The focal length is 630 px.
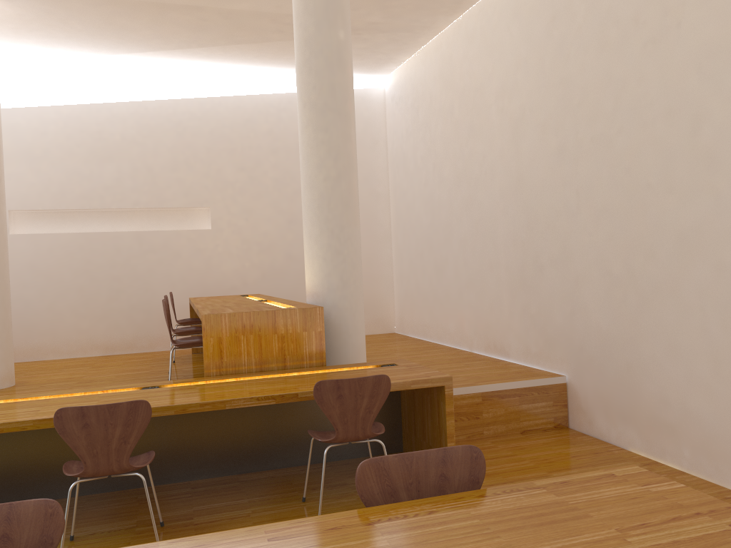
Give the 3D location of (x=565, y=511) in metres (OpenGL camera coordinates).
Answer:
(0.49, -0.58, -1.54)

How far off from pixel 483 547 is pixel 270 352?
2.73 metres

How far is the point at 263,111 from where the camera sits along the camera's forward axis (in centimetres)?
760

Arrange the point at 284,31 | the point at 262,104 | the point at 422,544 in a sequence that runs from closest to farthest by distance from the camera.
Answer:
1. the point at 422,544
2. the point at 284,31
3. the point at 262,104

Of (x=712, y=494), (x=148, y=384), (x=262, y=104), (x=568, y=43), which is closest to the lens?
(x=712, y=494)

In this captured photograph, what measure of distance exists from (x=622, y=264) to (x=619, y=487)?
253 cm

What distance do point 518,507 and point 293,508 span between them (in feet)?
6.37

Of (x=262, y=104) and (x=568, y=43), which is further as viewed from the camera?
(x=262, y=104)

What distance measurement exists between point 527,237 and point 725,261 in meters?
1.87

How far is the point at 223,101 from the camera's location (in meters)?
7.46

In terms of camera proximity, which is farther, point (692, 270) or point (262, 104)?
point (262, 104)

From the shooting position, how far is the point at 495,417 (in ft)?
14.4

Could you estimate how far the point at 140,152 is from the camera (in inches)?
283

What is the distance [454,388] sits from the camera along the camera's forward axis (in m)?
4.31

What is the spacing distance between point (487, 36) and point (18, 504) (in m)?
5.08

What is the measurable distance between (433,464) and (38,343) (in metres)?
6.32

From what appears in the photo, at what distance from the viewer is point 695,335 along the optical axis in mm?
3423

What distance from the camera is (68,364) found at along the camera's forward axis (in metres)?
6.43

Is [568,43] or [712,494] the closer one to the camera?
[712,494]

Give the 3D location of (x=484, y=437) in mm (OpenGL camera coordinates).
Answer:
(821, -1131, -4372)

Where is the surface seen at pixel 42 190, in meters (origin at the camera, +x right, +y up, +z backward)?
(-3.52, 0.91, -6.90)

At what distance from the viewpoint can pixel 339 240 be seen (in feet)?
14.9

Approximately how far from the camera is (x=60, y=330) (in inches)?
273
